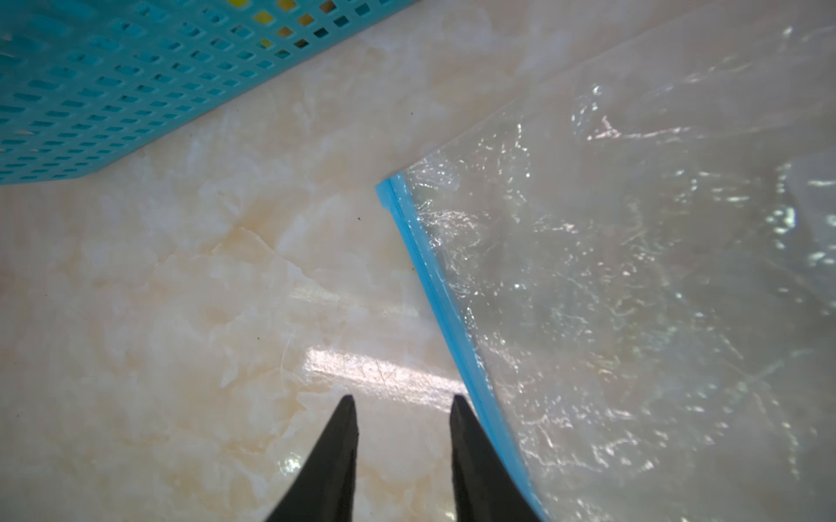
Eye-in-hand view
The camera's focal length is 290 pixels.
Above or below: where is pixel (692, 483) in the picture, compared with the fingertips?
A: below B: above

A

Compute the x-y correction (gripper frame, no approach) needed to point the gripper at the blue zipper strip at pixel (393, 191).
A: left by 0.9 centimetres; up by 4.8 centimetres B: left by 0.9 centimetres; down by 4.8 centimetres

A

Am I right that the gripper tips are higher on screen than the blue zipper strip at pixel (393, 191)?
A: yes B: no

B

